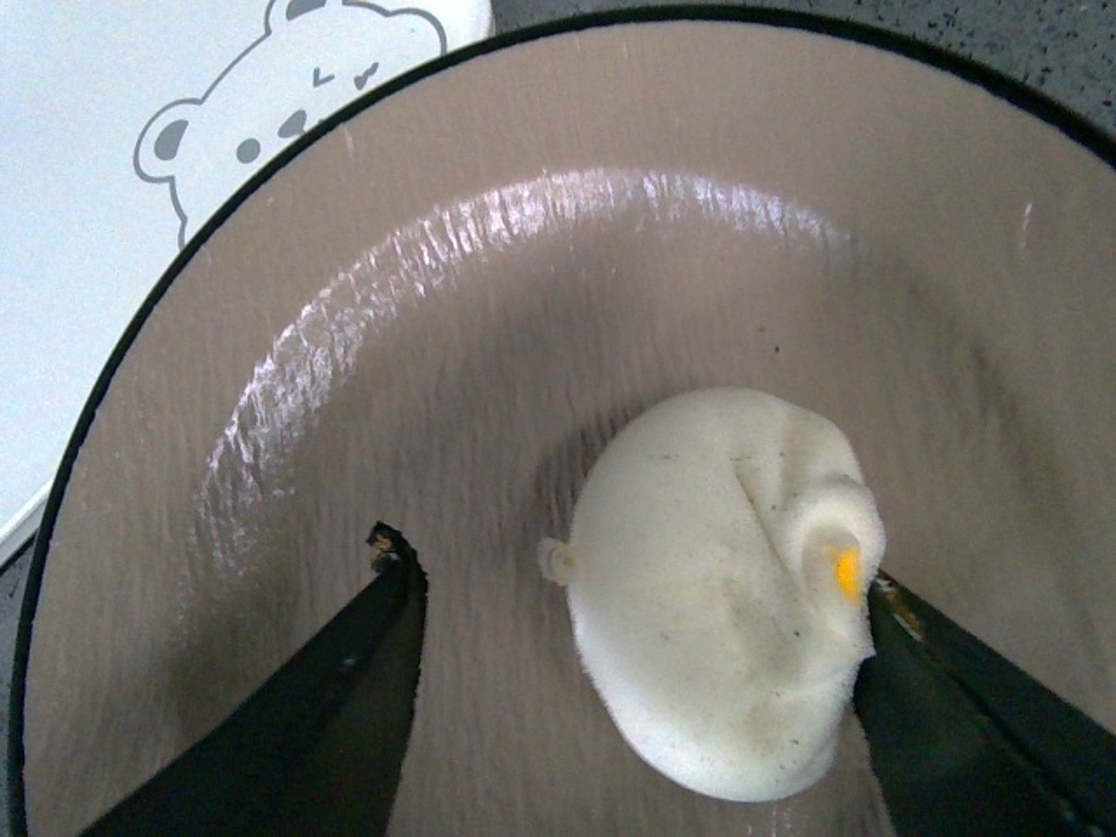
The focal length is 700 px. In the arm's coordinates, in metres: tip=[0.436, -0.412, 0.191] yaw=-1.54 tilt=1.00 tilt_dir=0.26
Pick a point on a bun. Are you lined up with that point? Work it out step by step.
Bun: pixel (724, 595)
Spot straight below the gripper: (618, 575)
Gap right in the image ≈ 0.016 m
Gap up in the image ≈ -0.005 m
Image right, in the arm's axes = (cos(yaw), sin(yaw)) = (cos(-1.54), sin(-1.54)) = (0.031, -1.000)
Image up, in the arm's axes = (-sin(yaw), cos(yaw)) = (1.000, 0.031)
Move = gap right · image right + gap up · image up = 0.016 · (0.031, -1.000) + (-0.005) · (1.000, 0.031) = (-0.005, -0.016) m
New position = tip + move = (0.436, -0.412) + (-0.005, -0.016) = (0.431, -0.428) m
Distance to move = √((-0.005)² + (-0.016)²) = 0.017 m
Lined up (within 0.02 m)? 0.017 < 0.02, so yes
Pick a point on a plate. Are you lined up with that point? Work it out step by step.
Plate: pixel (525, 281)
Spot straight below the gripper: (618, 575)
Gap right in the image ≈ -0.023 m
Gap up in the image ≈ 0.069 m
Image right, in the arm's axes = (cos(yaw), sin(yaw)) = (cos(-1.54), sin(-1.54)) = (0.031, -1.000)
Image up, in the arm's axes = (-sin(yaw), cos(yaw)) = (1.000, 0.031)
Move = gap right · image right + gap up · image up = -0.023 · (0.031, -1.000) + 0.069 · (1.000, 0.031) = (0.068, 0.025) m
New position = tip + move = (0.436, -0.412) + (0.068, 0.025) = (0.504, -0.387) m
Distance to move = √(0.068² + 0.025²) = 0.072 m
Lined up (within 0.02 m)? 0.072 ≥ 0.02, so no
